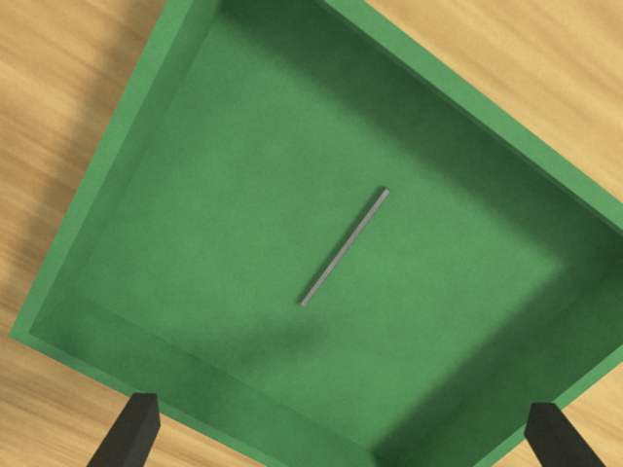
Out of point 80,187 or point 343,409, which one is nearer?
point 80,187

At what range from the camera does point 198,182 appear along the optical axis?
151mm

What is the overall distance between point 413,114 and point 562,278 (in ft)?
0.27

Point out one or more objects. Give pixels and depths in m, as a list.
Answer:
- tray (270, 201): 0.152 m

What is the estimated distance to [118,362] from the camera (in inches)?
6.17

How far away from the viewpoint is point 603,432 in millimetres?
192

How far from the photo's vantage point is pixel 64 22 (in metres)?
0.14

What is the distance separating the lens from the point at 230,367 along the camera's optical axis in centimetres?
18.2

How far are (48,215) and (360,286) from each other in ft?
0.39

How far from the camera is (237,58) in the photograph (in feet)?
0.44

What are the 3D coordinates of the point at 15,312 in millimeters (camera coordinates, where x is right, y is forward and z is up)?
(-123, 180, -33)

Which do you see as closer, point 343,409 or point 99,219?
point 99,219

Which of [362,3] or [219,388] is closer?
[362,3]

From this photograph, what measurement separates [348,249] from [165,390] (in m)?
0.08

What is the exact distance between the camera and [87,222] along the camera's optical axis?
0.13 meters

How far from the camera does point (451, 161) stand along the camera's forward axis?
14.4cm

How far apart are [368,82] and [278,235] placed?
0.199 ft

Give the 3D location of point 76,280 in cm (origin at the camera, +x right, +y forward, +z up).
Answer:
(-9.0, 16.5, -1.8)
